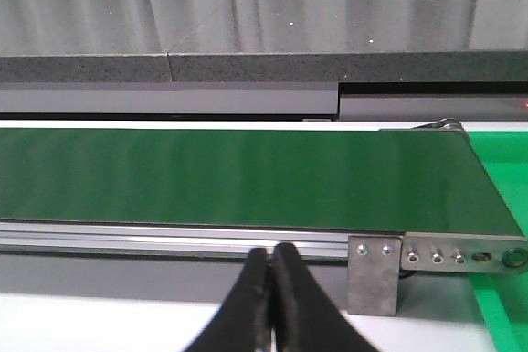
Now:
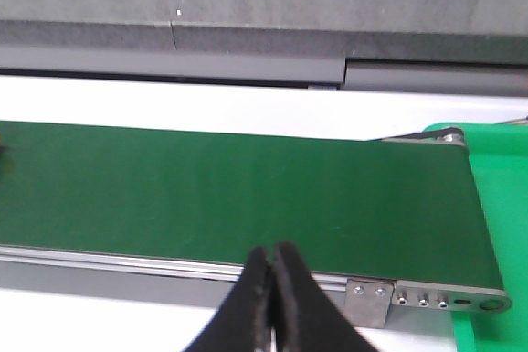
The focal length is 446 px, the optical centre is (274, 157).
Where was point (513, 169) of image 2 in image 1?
[520, 173]
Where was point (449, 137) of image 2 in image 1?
[447, 126]
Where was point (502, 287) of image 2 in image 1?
[526, 236]
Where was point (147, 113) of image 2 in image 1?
hidden
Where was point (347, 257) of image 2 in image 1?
[347, 217]
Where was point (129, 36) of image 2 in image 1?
[126, 72]
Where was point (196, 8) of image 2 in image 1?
[193, 45]
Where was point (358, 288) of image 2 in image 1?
[361, 247]
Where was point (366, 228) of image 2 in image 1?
[367, 193]
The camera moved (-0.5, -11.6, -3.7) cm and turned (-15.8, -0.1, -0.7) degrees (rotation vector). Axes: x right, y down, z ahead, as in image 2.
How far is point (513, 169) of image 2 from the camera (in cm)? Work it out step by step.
In image 1: (520, 173)
Lens distortion: small
Corrected for the turn = (520, 173) rotated by (15.8, 0.1, 0.7) degrees = (528, 51)
Shift in y = 51 - 169 = -118 px
Pixels from centre = 51 - 157 = -106 px
Depth = (focal length * move down - pixels from centre * move ahead) / shift = (446 * (-11.6) - (-106) * (-3.7)) / (-118) = (-5173.6 - 392.2) / (-118) = -5565.8 / (-118) = 47.2 cm
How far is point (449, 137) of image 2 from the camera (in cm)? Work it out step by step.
In image 1: (447, 126)
Lens distortion: small
Corrected for the turn = (447, 126) rotated by (15.8, 0.1, 0.7) degrees = (459, -1)
Shift in y = -1 - 137 = -138 px
Pixels from centre = -1 - 157 = -158 px
Depth = (focal length * move down - pixels from centre * move ahead) / shift = (446 * (-11.6) - (-158) * (-3.7)) / (-138) = (-5173.6 - 584.6) / (-138) = -5758.2 / (-138) = 41.7 cm
